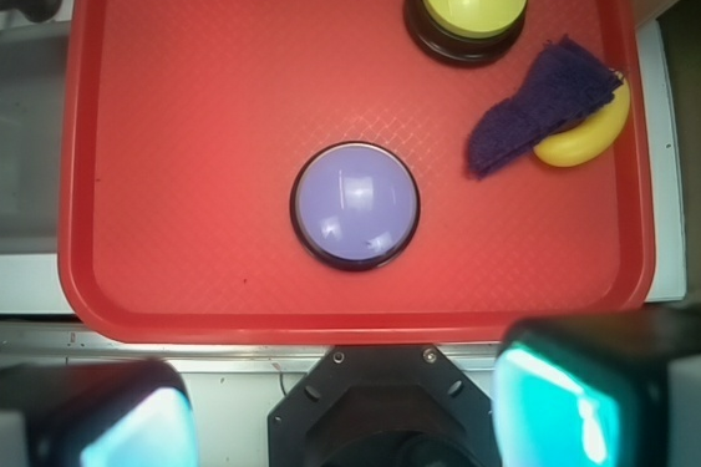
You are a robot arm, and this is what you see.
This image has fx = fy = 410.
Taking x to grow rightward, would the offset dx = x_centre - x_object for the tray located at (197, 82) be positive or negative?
Positive.
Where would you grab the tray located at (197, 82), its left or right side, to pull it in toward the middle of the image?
Right.
